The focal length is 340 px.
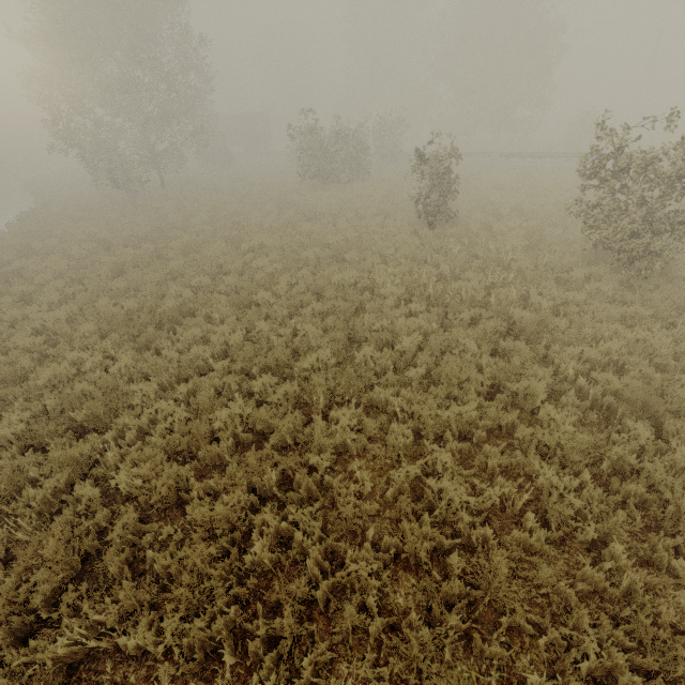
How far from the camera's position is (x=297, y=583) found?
3.74 m

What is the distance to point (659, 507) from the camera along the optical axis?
4406 millimetres

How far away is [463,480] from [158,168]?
105 feet

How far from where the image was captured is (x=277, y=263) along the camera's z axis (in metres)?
11.4

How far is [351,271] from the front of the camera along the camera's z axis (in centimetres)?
1054

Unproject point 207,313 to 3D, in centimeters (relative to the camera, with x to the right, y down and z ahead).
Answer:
(-378, -82, 957)

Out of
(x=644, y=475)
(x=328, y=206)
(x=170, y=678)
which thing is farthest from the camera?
(x=328, y=206)

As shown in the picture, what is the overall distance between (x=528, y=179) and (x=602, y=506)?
69.2 feet

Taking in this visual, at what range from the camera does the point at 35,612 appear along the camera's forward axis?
3912 mm

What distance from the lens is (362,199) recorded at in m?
19.4

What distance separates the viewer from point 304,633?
11.5ft

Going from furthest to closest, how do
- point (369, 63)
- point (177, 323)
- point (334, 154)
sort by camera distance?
point (369, 63) → point (334, 154) → point (177, 323)

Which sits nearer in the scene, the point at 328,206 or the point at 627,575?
the point at 627,575

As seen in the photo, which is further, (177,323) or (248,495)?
(177,323)

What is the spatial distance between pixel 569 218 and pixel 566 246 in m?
3.67

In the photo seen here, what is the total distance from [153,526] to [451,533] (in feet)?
13.0

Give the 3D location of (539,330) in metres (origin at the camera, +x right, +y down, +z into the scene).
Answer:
(4.20, -0.26, 7.28)

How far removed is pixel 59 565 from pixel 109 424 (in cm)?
256

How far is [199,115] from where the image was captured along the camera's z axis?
88.8ft

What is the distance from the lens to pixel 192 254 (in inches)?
541

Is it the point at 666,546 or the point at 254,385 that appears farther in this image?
the point at 254,385
